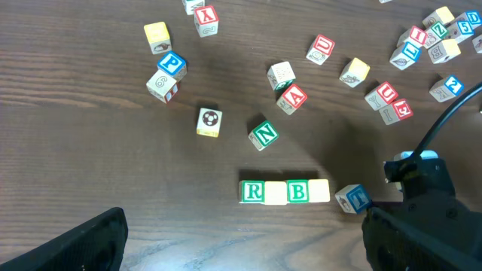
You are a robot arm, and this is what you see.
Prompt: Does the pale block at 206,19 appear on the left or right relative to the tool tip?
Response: My answer: left.

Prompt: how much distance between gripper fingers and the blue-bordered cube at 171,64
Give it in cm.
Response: It measures 29.5cm.

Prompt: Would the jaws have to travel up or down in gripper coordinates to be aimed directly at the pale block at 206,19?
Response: Shift up.

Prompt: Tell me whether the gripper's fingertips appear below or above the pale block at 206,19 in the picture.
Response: The gripper's fingertips appear below the pale block at 206,19 in the picture.

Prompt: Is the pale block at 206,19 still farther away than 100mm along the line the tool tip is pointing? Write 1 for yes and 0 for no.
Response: 1

